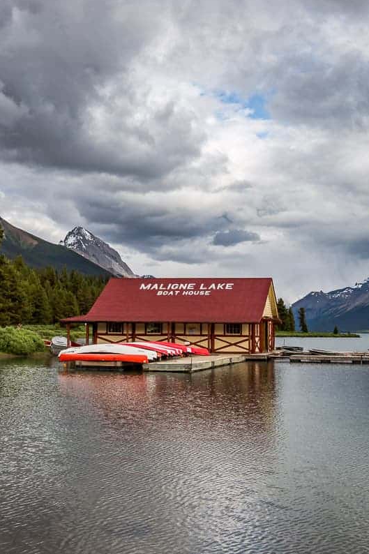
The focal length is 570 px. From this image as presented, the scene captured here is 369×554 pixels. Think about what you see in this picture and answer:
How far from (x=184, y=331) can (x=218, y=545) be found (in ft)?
129

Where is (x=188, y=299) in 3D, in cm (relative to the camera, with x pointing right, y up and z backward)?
(36, -195, -4820)

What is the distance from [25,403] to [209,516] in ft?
39.6

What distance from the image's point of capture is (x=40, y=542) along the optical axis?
24.4 ft

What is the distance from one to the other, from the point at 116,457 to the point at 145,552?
472cm

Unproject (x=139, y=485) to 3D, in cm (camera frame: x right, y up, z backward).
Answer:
(-77, -362, -982)

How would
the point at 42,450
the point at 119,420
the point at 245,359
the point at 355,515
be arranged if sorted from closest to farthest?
the point at 355,515 < the point at 42,450 < the point at 119,420 < the point at 245,359

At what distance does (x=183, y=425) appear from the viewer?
1541 cm

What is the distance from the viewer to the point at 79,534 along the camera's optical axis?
7.69 meters

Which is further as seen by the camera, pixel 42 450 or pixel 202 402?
pixel 202 402

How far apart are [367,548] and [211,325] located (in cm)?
3854

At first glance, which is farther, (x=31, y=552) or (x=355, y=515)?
(x=355, y=515)

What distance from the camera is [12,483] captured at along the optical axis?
10.1m

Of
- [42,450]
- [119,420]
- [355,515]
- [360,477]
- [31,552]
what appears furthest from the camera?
[119,420]

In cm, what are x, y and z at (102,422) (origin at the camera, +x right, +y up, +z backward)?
(-226, -405, -1578)

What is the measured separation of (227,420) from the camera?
16324 mm

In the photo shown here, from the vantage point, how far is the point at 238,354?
44.6 metres

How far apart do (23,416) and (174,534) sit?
9878mm

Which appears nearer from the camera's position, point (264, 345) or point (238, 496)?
point (238, 496)

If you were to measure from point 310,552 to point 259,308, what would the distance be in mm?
38942

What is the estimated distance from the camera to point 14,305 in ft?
180

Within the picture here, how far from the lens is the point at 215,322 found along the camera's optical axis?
44.4 meters

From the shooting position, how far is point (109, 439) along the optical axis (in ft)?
44.3
